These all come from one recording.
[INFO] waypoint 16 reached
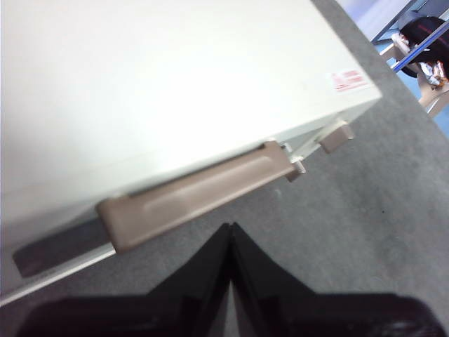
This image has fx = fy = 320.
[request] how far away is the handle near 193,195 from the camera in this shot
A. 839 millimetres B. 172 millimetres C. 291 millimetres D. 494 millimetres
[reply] B.
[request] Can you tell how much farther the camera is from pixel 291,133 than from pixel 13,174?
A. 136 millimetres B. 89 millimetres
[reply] B.
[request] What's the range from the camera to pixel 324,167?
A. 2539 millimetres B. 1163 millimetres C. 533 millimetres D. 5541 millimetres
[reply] C.
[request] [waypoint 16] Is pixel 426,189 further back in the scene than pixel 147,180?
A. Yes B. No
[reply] A.
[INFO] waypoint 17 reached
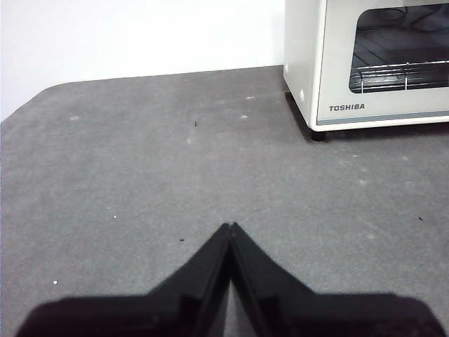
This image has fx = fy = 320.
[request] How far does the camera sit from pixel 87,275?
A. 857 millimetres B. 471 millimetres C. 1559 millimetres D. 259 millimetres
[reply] D.
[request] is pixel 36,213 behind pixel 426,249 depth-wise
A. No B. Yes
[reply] B.
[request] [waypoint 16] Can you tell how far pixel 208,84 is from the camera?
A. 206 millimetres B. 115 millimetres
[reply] A.
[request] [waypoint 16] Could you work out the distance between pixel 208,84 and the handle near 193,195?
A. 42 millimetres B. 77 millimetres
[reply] B.
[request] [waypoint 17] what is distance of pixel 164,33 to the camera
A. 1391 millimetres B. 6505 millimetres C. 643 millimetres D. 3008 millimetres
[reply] C.
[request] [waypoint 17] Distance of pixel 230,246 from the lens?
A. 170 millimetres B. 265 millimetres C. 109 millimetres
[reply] C.
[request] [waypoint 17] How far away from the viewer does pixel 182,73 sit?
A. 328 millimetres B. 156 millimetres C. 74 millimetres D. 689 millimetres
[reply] D.
